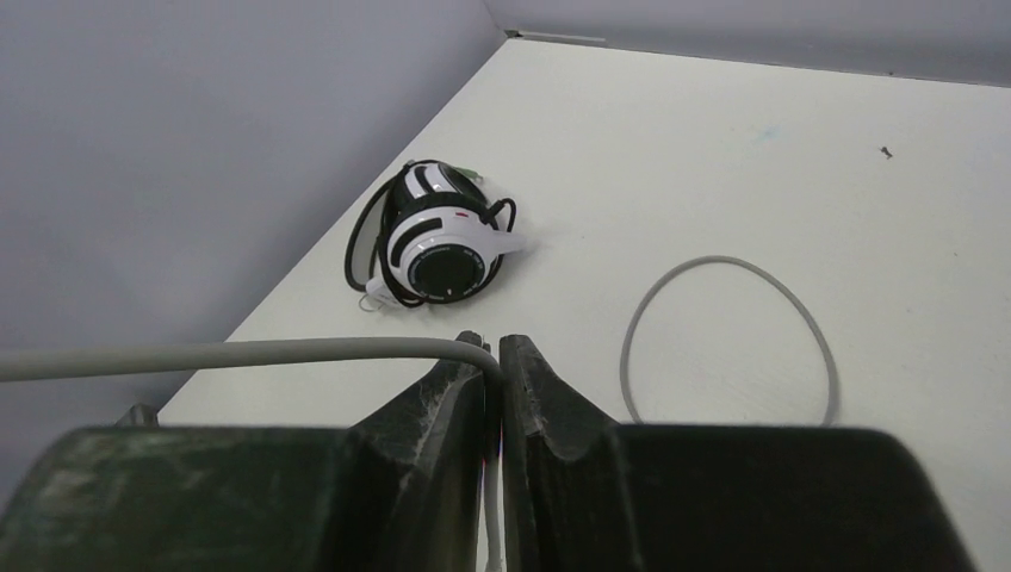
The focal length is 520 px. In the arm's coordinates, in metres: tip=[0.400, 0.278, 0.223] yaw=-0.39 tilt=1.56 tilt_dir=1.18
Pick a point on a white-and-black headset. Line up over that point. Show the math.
White-and-black headset: pixel (440, 247)
Going straight down, the gripper lands at: (677, 521)
Gap right in the image ≈ -0.130 m
Gap up in the image ≈ 0.210 m
Image right, in the arm's axes = (cos(yaw), sin(yaw)) = (cos(-0.39), sin(-0.39)) = (0.925, -0.380)
Image up, in the arm's axes = (-sin(yaw), cos(yaw)) = (0.380, 0.925)
Move = gap right * image right + gap up * image up = -0.130 * (0.925, -0.380) + 0.210 * (0.380, 0.925) = (-0.040, 0.244) m
Goal = tip + move = (0.400, 0.278) + (-0.040, 0.244) = (0.360, 0.522) m
Length of the move = sqrt((-0.040)^2 + 0.244^2) = 0.247 m
Lined up before moving (within 0.02 m)? 0.247 >= 0.02, so no
